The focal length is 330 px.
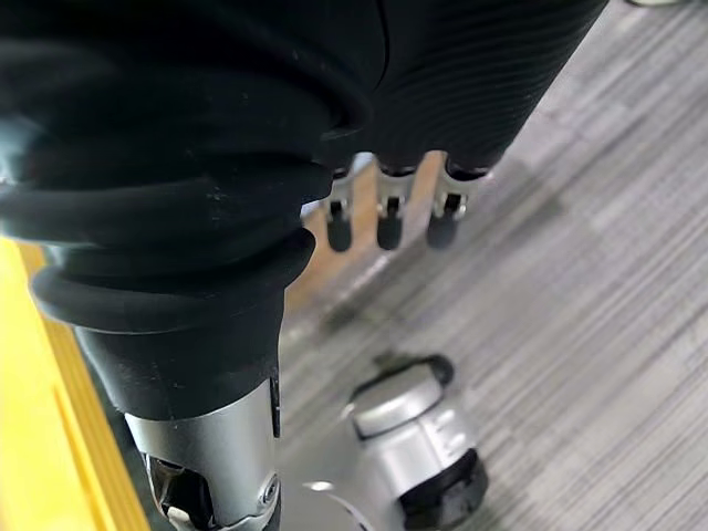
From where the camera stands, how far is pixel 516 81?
6.9 centimetres

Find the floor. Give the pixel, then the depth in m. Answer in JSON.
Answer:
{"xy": [576, 276], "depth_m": 0.557}

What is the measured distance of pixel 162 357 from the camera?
65 mm

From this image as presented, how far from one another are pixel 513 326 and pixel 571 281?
12.1 cm

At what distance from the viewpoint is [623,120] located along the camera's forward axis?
1.953 ft

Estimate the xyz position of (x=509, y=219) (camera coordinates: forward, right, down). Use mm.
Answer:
(598, 290, -105)

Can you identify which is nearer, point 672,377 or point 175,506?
point 175,506

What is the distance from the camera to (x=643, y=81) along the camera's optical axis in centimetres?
60.1

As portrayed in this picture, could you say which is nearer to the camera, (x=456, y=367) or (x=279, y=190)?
(x=279, y=190)

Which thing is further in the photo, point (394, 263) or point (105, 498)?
point (394, 263)

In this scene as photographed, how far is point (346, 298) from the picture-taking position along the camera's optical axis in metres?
0.623

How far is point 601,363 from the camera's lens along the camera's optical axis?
524 millimetres

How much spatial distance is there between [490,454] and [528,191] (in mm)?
450

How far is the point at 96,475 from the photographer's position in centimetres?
44.3

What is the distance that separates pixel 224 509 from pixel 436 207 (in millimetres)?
137

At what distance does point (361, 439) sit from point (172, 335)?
237 millimetres

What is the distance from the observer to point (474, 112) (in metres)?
0.078

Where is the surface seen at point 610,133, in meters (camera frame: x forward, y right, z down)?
(0.595, 0.470, -0.259)
